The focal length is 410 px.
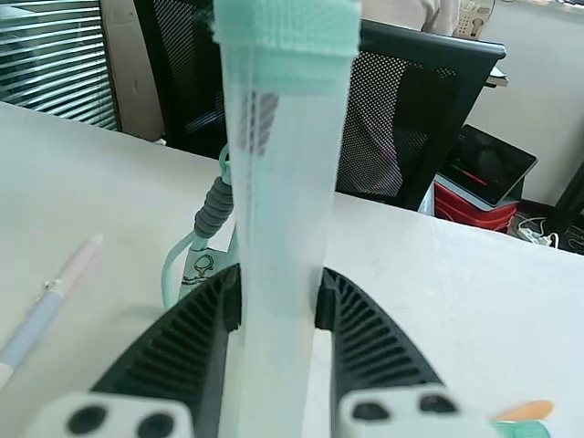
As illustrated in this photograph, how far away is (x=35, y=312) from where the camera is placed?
247 mm

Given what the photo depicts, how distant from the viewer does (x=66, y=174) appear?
358 mm

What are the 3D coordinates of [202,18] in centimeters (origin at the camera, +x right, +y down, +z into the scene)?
(-13.7, -27.9, 57.4)

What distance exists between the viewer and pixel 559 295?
357mm

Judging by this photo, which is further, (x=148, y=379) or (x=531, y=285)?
(x=531, y=285)

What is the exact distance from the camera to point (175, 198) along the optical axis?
361mm

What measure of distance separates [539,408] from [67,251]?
0.33 m

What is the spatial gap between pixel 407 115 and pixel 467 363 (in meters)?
0.40

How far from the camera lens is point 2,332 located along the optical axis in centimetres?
23.3

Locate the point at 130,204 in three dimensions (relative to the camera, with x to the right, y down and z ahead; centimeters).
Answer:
(-14.2, -1.2, 34.3)

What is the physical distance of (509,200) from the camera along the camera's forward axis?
138.2 centimetres

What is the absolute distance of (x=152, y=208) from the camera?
34.5cm

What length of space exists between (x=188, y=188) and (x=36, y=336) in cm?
17.7

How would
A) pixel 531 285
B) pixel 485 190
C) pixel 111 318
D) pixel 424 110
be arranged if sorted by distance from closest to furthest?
pixel 111 318 → pixel 531 285 → pixel 424 110 → pixel 485 190

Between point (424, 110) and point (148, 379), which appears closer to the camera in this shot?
point (148, 379)

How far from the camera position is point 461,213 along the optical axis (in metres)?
1.31

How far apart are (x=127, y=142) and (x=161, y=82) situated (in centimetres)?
28.5

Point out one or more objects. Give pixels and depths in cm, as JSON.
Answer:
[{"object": "mint pouch", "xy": [284, 137], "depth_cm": 10.3}]
